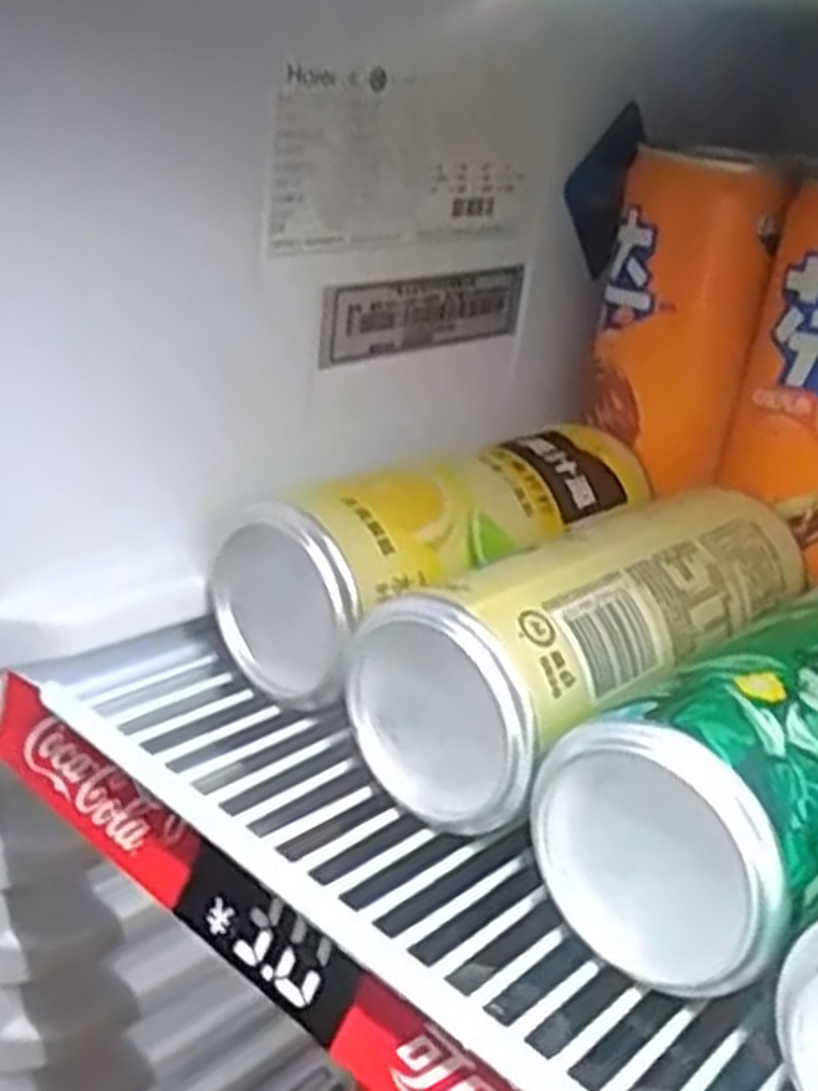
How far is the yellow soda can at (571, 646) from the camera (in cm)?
29.8
